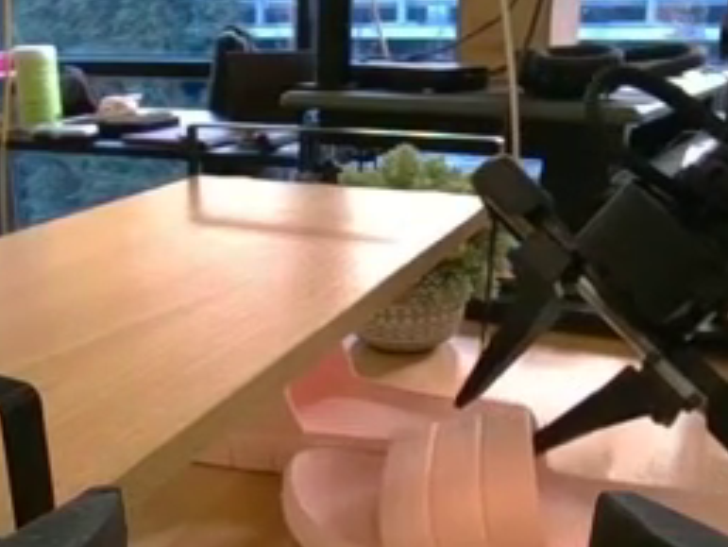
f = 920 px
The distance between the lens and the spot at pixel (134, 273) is 39.8 cm.
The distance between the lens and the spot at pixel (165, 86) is 346.4 cm.
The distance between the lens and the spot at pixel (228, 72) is 263.1 cm.
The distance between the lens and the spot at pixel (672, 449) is 58.1 cm.
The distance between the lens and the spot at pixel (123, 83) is 351.1 cm.
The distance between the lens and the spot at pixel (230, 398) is 26.4 cm.
